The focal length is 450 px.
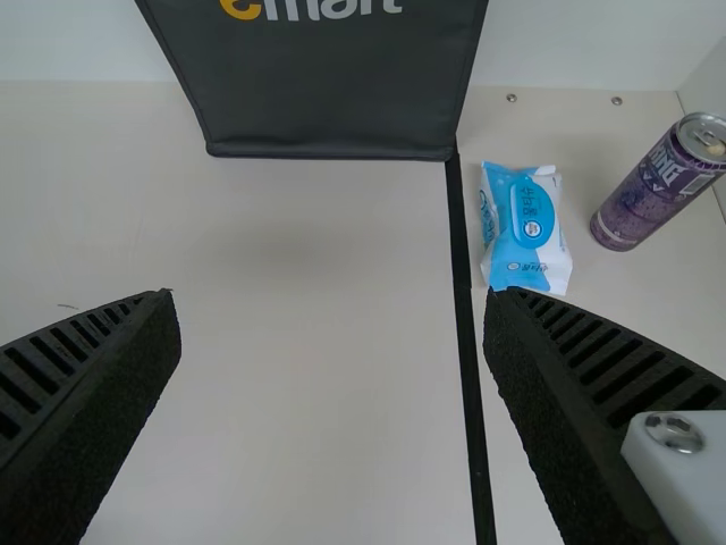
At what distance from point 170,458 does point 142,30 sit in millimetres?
482

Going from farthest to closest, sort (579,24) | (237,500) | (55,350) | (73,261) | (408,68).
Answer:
1. (579,24)
2. (73,261)
3. (408,68)
4. (237,500)
5. (55,350)

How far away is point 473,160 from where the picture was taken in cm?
54.6

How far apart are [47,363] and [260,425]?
357mm

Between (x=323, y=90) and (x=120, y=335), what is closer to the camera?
(x=120, y=335)

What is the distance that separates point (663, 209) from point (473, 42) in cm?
23.4

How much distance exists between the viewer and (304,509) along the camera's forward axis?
1.255 ft

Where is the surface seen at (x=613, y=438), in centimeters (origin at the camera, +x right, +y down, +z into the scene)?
(3.7, 2.5, 6.6)

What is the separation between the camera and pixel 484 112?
0.579 metres

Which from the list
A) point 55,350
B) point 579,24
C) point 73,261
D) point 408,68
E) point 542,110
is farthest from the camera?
point 542,110

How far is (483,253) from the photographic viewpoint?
0.490 m

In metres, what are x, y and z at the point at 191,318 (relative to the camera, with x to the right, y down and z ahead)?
(-0.176, 0.047, 0.453)

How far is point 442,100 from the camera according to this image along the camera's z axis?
470 mm

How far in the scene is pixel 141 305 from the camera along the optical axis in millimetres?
100

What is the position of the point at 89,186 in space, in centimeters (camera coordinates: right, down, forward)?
(-32.2, -10.0, 51.7)

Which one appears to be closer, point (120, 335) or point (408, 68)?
point (120, 335)

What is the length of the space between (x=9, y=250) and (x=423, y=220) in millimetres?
456

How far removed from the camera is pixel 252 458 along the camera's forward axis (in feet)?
1.309

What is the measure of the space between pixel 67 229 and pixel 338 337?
0.329 m

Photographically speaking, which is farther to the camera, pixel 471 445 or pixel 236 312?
pixel 236 312

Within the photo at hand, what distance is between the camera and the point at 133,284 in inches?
18.41

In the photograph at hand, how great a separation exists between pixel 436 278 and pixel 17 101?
579mm

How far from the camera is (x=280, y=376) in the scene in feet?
1.411
